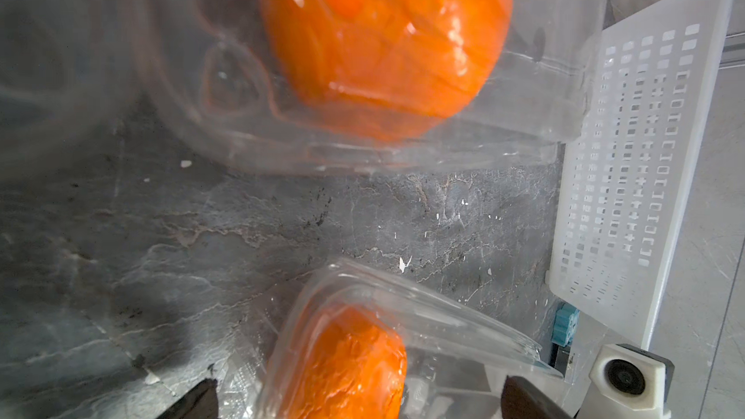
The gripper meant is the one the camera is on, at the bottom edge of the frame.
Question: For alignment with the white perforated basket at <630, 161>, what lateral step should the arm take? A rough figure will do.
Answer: Right 26 cm.

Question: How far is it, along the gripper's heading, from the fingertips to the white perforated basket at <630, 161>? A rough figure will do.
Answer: 22 cm.

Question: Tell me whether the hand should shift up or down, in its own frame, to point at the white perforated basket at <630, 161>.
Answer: Up.

